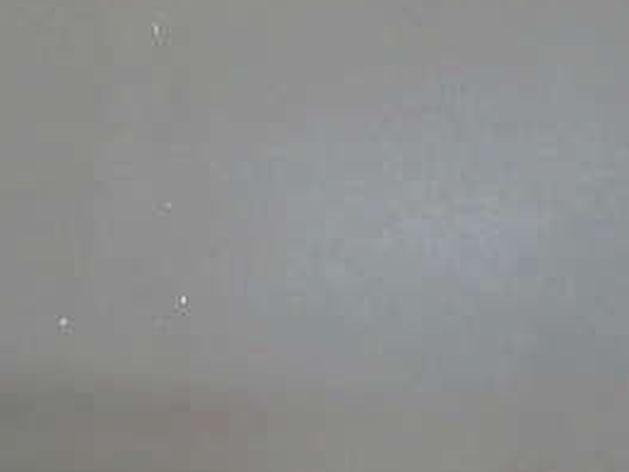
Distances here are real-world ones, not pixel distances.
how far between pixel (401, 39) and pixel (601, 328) approximately 9.3 inches
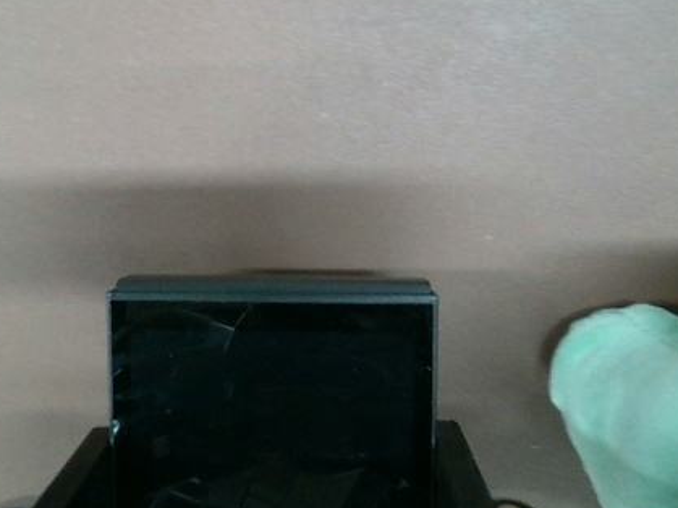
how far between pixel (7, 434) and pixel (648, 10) approximately 8.2 inches
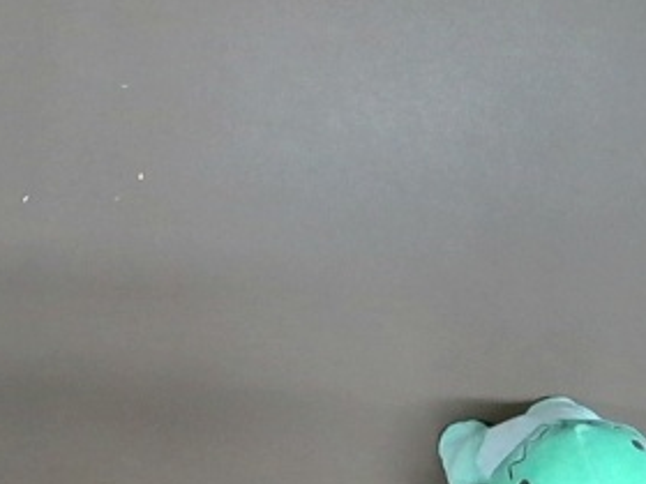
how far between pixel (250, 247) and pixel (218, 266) approximately 1.0 inches
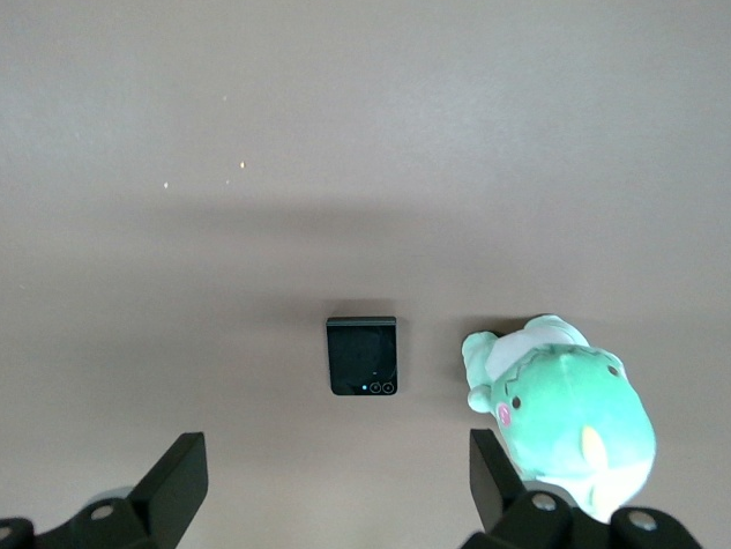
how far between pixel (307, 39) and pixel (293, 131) approximately 3.2 inches
